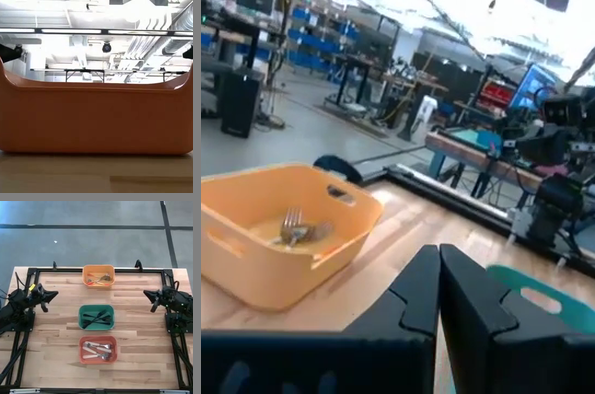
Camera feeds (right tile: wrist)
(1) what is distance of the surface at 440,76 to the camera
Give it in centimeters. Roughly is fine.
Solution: 499 centimeters
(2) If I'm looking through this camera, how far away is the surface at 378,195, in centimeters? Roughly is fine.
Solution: 72 centimeters
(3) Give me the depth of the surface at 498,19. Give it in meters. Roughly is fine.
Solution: 4.58 meters
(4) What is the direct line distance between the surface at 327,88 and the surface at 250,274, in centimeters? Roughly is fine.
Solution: 527 centimeters
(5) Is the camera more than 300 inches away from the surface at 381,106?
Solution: nope
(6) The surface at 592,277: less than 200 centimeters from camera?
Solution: yep
